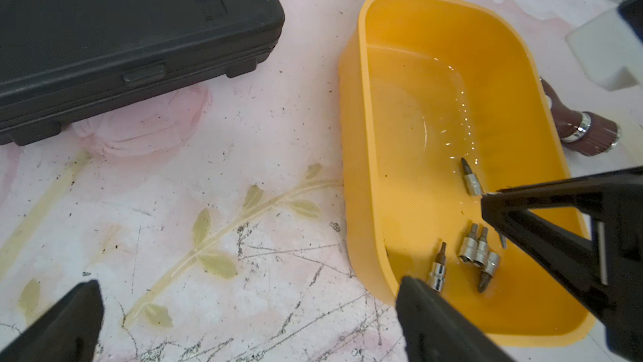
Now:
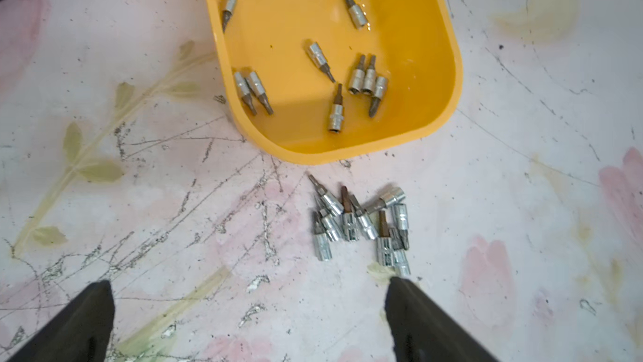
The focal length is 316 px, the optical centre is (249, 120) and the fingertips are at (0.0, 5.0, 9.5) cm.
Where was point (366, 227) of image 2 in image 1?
out of view
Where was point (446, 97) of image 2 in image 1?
[579, 318]
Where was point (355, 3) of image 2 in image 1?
[472, 172]
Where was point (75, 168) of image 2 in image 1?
[197, 253]
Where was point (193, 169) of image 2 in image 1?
[299, 290]
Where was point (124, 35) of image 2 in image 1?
[264, 142]
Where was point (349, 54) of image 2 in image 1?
[461, 219]
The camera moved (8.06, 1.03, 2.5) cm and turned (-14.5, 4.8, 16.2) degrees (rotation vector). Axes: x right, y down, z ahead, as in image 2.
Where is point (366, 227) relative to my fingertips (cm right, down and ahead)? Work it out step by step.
Match in image 1: out of view, so can't triangulate
Depth by eye ≈ 24.1 cm
Right of the camera ≈ 8.9 cm
Down from the camera ≈ 7.6 cm
From the fingertips = (right, down, depth) - fingertips = (8.9, 7.6, 24.1) - (0.0, 5.0, 9.5) = (8.9, 2.6, 14.6) cm
Would closing now pinch that exact spot? no
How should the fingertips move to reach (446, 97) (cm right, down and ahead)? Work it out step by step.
Match in image 1: (579, 318)
Lens distortion: small
Corrected for the turn = (579, 318) rotated by (14.5, -4.8, -16.2) degrees = (531, 133)
Disparity in x = 531 - 446 = 85 px
Pixels from centre = 531 - 249 = 282 px
Depth = (focal length * move right - pixels from centre * move ahead) / disparity = (316 * 8.06 - 282 * 2.5) / 85 = (2546.96 - 705) / 85 = 1841.96 / 85 = 21.7 cm
Right of the camera ≈ 13.7 cm
Down from the camera ≈ -1.5 cm
From the fingertips = (right, down, depth) - fingertips = (13.7, -1.5, 21.7) - (0.0, 5.0, 9.5) = (13.7, -6.5, 12.2) cm
Would closing now pinch that exact spot? no
